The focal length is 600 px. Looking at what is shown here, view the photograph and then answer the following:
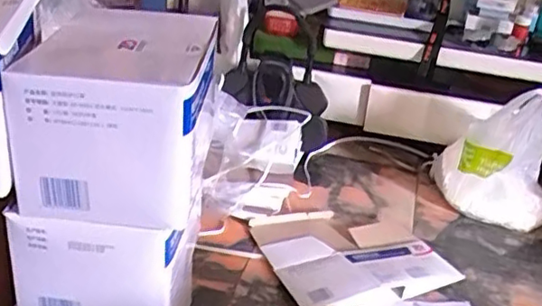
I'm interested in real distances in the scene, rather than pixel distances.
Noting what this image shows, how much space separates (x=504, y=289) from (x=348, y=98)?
77.6 cm

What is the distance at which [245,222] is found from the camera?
60.09 inches

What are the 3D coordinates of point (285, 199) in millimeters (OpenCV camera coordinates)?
(39, 121, 1541)

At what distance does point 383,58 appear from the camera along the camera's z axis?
6.203 ft

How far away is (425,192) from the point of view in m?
1.716

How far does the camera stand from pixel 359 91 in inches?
74.32

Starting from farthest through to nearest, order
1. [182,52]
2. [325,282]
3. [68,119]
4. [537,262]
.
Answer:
[537,262] → [325,282] → [182,52] → [68,119]

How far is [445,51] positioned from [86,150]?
1438 mm

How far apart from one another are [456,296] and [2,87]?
114.4 cm

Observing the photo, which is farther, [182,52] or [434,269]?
[434,269]

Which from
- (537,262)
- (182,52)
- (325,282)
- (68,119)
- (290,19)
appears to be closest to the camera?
(68,119)

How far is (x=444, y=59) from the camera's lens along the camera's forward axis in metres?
1.897

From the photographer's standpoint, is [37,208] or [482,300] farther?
[482,300]

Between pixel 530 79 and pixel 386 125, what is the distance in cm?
47.6

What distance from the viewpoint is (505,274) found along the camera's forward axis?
4.837 ft

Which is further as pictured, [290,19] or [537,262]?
[290,19]

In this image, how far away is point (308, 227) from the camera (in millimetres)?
1541

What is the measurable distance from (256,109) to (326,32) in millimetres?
312

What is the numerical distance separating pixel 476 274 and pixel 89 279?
1.046 m

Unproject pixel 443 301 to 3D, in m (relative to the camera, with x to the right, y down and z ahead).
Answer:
(0.396, 0.341, 1.374)

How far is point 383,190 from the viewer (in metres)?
1.735

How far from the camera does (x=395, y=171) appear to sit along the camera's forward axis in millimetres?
1775

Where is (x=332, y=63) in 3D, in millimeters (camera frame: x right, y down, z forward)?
(199, -287, 1912)
